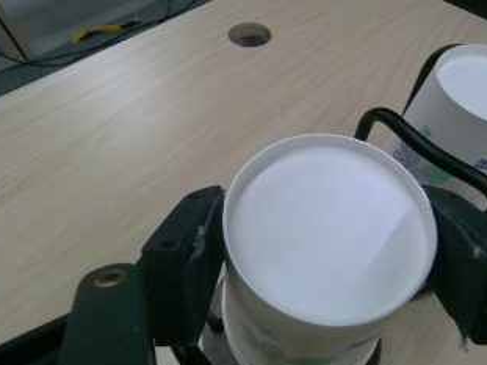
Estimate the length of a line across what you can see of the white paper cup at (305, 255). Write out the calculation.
Actual span ≈ 4.8 cm
Edge pixels: (229, 255), (434, 255)
Apparent span = 434 − 229 = 205 px
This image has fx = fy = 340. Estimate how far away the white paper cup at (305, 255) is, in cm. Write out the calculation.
Depth = focal length × actual span ÷ apparent span = 340 × 4.8 ÷ 205 = 8.0 cm
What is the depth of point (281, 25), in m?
0.401
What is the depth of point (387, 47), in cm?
39.1
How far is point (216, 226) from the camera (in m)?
0.087
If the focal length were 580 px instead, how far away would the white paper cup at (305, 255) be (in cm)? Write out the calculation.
Depth = focal length × actual span ÷ apparent span = 580 × 4.8 ÷ 205 = 13.6 cm
